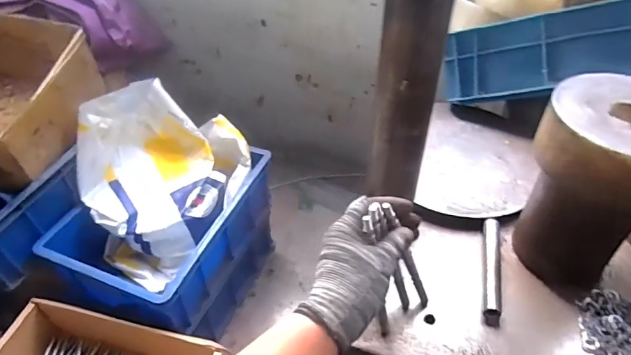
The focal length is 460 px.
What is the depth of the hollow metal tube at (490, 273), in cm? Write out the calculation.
Opposite edges: (492, 218), (492, 327)
Real size ~ 13.8 cm
Apparent size = 327 - 218 = 109 px
Distance from the camera = focal length * real size / apparent size = 460 * 13.8 / 109 = 58.2 cm
